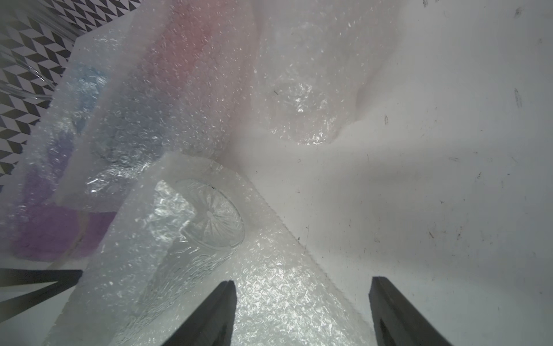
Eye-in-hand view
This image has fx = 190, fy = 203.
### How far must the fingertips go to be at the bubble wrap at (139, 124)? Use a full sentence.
Measured at the fingertips, my distance to the bubble wrap at (139, 124) is 8.5 in.

